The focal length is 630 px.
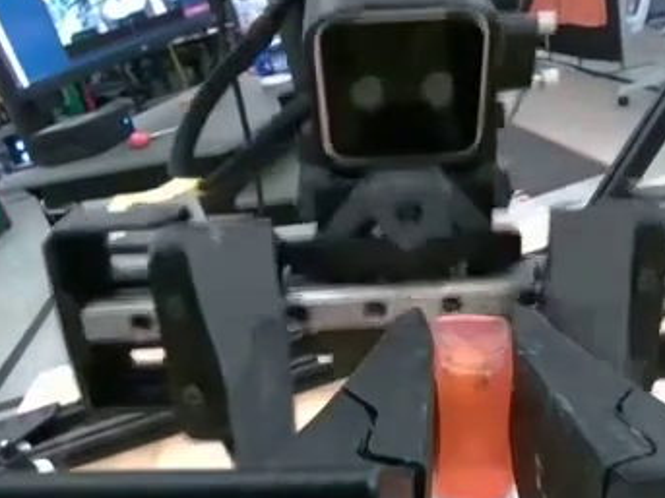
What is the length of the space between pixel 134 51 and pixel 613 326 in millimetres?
1216

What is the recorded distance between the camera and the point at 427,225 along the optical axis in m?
0.172

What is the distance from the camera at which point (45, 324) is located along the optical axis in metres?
3.189

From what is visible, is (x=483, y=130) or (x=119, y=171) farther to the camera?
(x=119, y=171)

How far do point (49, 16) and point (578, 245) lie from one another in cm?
106.2

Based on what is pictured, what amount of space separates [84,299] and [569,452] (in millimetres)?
131

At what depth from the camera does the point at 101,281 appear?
6.51 inches

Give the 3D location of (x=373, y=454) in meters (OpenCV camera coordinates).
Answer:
(0.004, 0.020, 0.061)

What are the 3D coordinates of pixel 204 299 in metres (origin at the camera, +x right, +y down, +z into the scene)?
(-0.027, 0.011, 0.139)

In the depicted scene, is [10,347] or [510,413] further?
[10,347]

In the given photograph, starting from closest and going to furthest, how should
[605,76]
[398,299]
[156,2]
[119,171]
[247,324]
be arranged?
[247,324], [398,299], [119,171], [156,2], [605,76]

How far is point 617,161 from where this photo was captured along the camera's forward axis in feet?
1.702

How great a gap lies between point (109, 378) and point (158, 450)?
1.280 feet

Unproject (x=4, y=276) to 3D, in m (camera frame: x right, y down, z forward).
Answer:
(-1.969, 0.158, 4.027)

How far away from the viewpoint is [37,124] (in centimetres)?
100.8

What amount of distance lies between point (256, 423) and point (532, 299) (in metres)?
0.079

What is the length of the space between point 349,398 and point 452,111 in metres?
0.107

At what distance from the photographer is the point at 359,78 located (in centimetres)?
15.7

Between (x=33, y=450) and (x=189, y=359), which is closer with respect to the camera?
(x=189, y=359)

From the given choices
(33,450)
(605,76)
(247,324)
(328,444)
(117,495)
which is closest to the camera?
(117,495)

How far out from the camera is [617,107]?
3.593 metres

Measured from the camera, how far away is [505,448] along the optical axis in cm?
9.3

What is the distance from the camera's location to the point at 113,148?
102.7cm
